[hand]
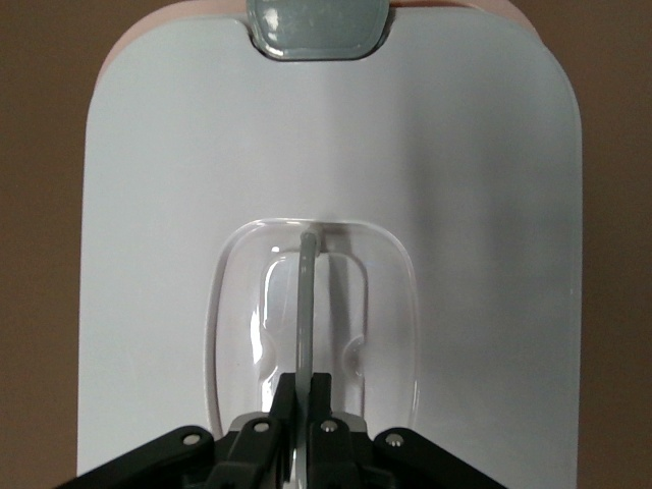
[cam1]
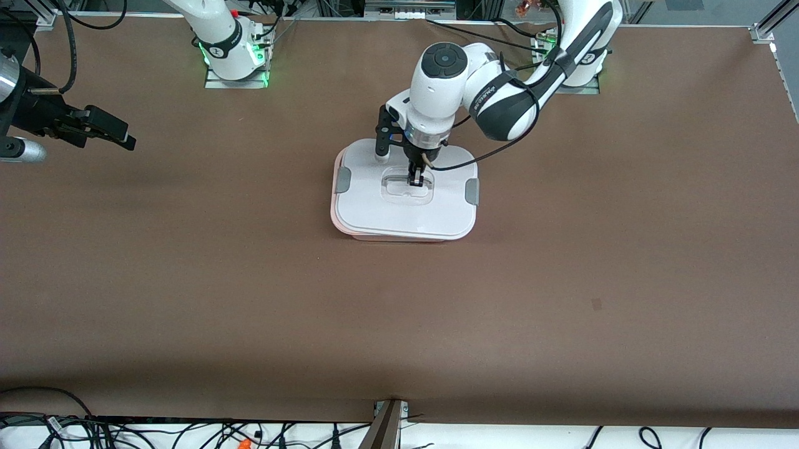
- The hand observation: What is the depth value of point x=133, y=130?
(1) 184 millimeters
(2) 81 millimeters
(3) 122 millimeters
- (1)
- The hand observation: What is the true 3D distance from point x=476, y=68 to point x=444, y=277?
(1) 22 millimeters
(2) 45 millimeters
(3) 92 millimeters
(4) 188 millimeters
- (3)
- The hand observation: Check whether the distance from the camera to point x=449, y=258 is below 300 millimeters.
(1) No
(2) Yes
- (2)
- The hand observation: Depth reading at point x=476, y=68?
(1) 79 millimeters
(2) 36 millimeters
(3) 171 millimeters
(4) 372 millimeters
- (3)
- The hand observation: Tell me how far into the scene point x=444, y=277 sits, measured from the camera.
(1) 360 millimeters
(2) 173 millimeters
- (2)
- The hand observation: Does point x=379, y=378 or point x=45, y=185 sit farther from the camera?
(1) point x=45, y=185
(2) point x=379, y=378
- (1)
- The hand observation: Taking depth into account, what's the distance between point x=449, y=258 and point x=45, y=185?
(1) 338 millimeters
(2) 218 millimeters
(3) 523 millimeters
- (1)
